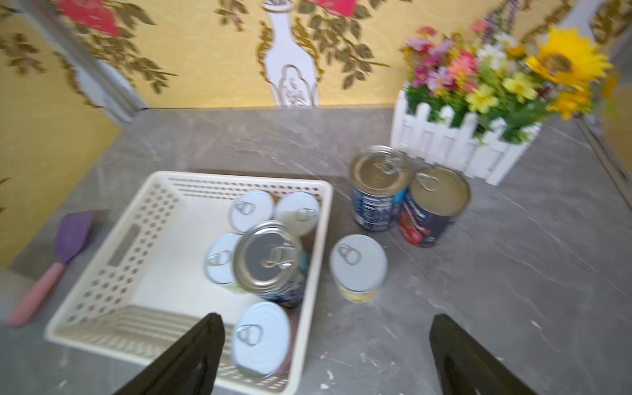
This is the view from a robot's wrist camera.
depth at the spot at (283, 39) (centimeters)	49.9
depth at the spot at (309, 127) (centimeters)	54.9
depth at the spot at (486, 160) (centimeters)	37.7
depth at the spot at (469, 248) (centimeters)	35.3
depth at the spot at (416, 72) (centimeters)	34.7
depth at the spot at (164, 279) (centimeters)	39.0
